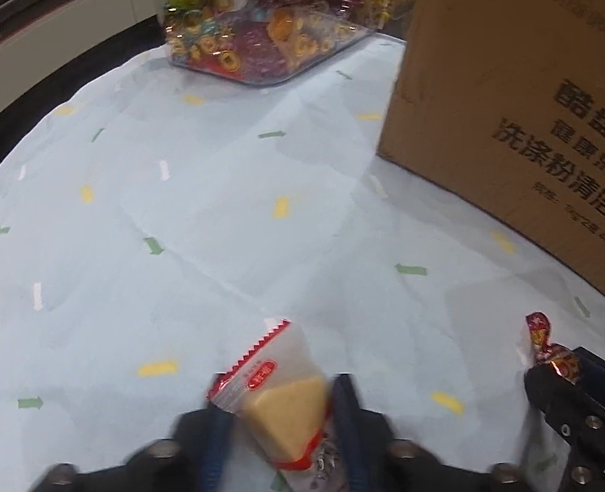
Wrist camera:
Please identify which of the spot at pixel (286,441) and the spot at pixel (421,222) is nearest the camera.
spot at pixel (286,441)
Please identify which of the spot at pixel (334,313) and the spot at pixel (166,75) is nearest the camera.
spot at pixel (334,313)
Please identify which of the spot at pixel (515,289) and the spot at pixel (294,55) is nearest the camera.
spot at pixel (515,289)
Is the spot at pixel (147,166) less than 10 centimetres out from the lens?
No
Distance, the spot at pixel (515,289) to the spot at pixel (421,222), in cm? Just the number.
6.1
